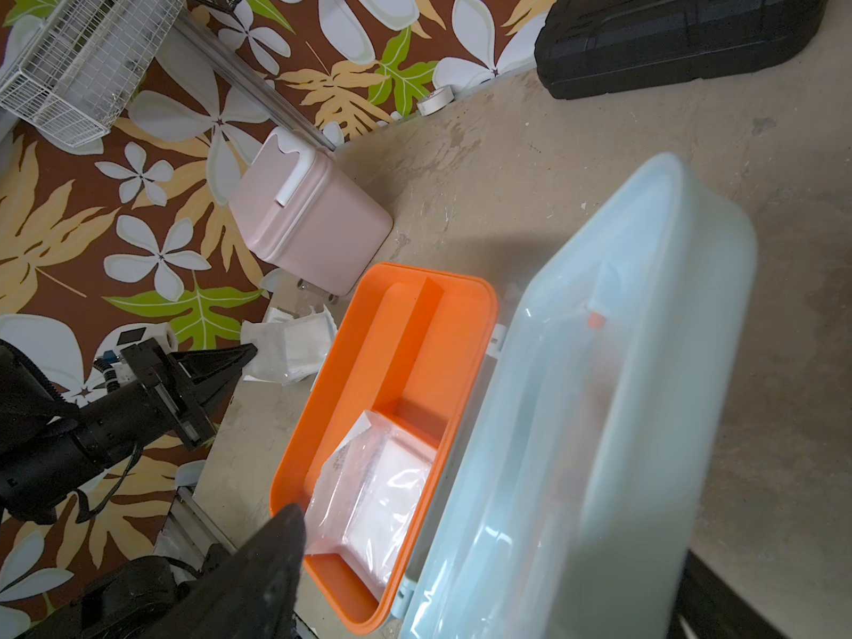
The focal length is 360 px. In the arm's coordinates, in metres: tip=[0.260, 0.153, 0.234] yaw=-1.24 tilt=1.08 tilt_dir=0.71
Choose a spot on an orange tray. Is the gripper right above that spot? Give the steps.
Orange tray: at (402, 365)
Spot straight below the gripper: (636, 529)
Offset right in the picture ~ -0.140 m
Offset up in the picture ~ 0.113 m
Picture right, in the arm's axes = (cos(yaw), sin(yaw)) = (cos(-1.24), sin(-1.24)) = (0.325, -0.946)
Picture up, in the arm's axes = (-sin(yaw), cos(yaw)) = (0.946, 0.325)
Move = offset right * picture right + offset up * picture up = -0.140 * (0.325, -0.946) + 0.113 * (0.946, 0.325) = (0.061, 0.169) m
New position = tip + move = (0.260, 0.153) + (0.061, 0.169) = (0.321, 0.322) m
Length of the move = sqrt(0.061**2 + 0.169**2) = 0.180 m
Lined up (within 0.02 m)? 0.180 >= 0.02, so no
